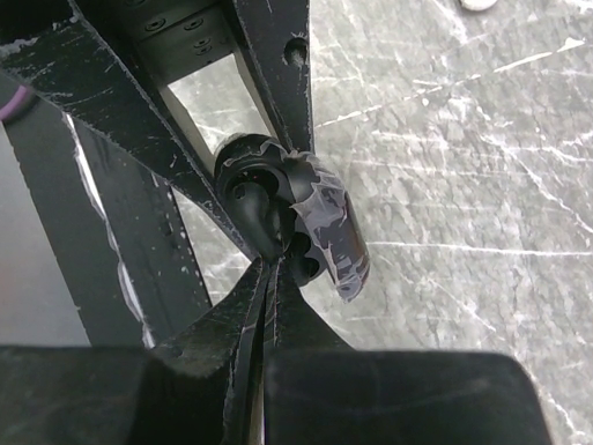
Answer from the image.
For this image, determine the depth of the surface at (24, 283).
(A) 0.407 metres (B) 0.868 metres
(A)
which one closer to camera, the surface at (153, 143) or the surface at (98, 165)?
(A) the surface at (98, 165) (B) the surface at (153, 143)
(B)
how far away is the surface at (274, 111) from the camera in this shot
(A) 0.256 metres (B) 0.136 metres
(B)
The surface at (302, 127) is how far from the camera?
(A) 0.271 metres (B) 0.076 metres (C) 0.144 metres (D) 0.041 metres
(C)
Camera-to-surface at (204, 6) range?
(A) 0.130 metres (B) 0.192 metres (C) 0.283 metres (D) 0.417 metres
(A)
